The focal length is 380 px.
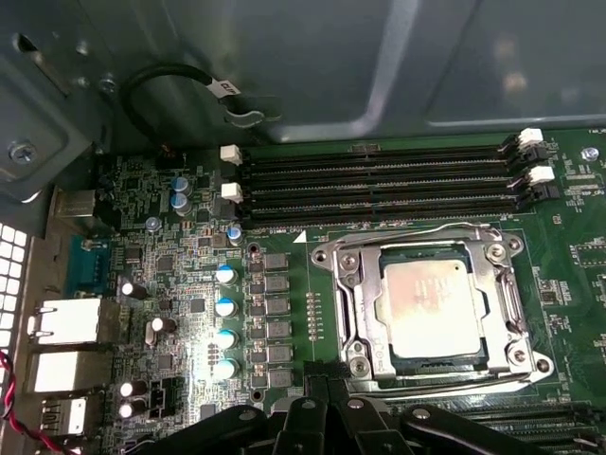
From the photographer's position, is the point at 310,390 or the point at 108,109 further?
the point at 108,109

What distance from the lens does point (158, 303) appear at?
0.174 metres

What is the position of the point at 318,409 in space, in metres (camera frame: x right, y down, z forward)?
(0.004, 0.049, 0.102)

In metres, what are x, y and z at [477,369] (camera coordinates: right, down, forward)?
(0.075, 0.059, 0.160)

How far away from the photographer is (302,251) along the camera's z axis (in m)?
0.181

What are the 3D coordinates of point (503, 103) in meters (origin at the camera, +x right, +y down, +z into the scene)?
(0.098, -0.063, 0.181)

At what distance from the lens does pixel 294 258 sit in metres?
0.180

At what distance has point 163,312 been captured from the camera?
17.3 centimetres

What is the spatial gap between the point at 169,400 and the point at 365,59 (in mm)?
163

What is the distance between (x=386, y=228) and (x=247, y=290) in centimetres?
7.3

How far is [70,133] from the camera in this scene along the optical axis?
0.136 m

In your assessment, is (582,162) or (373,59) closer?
(373,59)

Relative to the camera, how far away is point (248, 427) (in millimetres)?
94

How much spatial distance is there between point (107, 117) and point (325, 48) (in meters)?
0.095

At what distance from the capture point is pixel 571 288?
6.89 inches

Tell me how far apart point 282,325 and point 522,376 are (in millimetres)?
107

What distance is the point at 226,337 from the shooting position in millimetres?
162

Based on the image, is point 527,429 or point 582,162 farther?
point 582,162

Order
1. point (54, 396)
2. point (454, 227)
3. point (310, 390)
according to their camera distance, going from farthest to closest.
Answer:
point (454, 227) > point (54, 396) > point (310, 390)

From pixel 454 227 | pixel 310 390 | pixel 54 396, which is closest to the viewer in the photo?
pixel 310 390

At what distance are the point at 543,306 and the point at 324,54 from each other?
0.491 ft

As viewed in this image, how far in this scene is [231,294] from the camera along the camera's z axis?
6.89 inches

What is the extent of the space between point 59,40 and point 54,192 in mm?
65
